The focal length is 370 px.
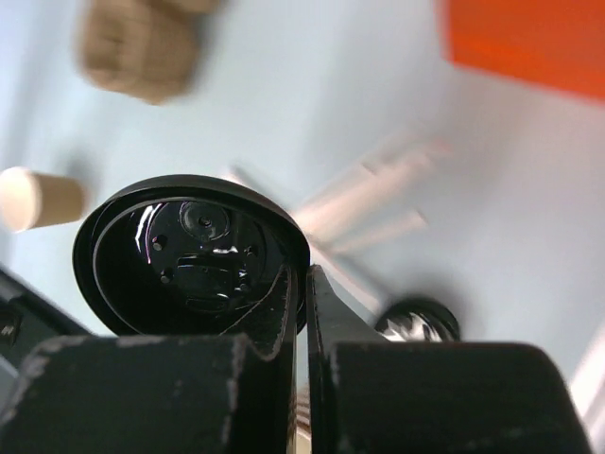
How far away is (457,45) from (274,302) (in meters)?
0.33

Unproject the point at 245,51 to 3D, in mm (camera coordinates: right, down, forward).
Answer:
(-75, -217, 447)

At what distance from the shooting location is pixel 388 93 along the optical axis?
0.39 metres

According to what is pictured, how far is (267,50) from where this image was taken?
436mm

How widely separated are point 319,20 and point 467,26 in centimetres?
16.9

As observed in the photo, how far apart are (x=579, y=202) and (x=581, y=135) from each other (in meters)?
0.06

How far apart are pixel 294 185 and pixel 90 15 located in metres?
0.30

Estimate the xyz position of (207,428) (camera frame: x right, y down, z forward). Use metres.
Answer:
(-0.008, 0.016, 0.029)

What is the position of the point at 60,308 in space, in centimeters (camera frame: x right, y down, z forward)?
(-41.0, 13.2, 61.0)

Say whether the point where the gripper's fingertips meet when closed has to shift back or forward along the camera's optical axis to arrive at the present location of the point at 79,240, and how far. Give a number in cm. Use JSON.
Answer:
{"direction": "back", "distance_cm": 2.0}

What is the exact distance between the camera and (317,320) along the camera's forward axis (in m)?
0.09

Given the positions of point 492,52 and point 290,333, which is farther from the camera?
point 492,52

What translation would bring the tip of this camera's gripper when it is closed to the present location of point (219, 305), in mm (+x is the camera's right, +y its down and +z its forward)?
(-37, 16, 13)

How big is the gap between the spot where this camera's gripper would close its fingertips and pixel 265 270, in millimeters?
18

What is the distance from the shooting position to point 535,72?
1.032ft

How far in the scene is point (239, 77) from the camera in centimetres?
45.2

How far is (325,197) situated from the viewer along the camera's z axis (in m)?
0.41

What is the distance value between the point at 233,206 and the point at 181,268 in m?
0.04

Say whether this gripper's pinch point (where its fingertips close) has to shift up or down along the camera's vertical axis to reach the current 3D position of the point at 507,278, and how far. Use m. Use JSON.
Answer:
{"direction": "down", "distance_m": 0.030}

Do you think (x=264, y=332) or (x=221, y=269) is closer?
(x=264, y=332)

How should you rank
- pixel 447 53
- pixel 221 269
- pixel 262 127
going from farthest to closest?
1. pixel 262 127
2. pixel 447 53
3. pixel 221 269

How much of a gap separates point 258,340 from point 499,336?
0.35 metres

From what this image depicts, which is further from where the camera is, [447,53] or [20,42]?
[20,42]

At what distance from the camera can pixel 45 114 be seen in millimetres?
595

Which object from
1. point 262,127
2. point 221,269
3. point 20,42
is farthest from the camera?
point 20,42

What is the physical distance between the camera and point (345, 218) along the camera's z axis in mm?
399

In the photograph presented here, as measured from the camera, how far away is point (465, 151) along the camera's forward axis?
0.36 m
